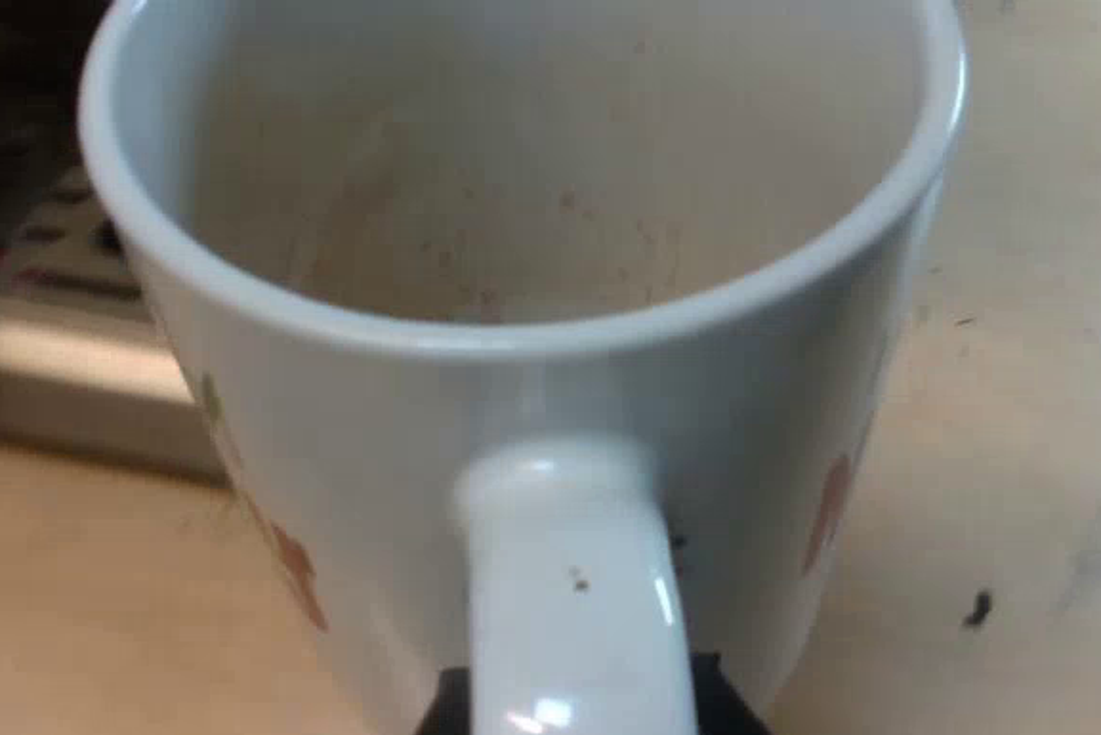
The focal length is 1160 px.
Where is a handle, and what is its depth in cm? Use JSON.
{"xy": [586, 734], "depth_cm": 8.0}
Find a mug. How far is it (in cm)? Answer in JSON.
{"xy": [527, 285], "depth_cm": 17.2}
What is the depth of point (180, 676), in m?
0.316
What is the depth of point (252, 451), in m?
0.113
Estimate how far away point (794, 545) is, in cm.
13.4
